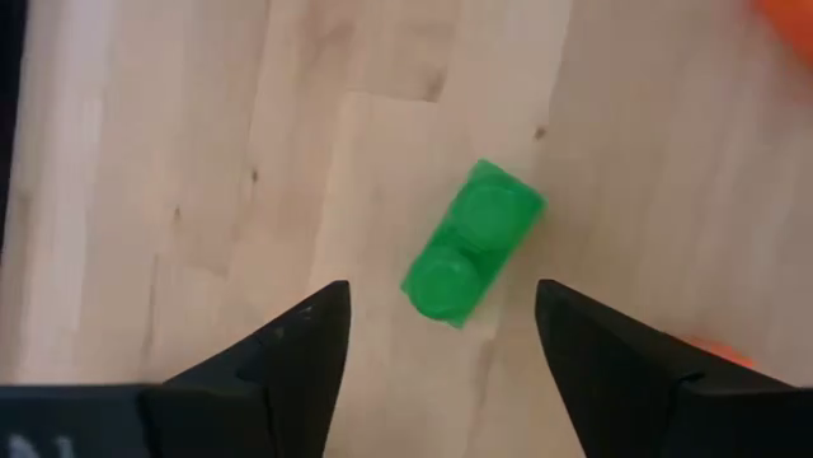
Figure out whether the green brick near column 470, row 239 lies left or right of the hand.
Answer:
Going by the photo, right.
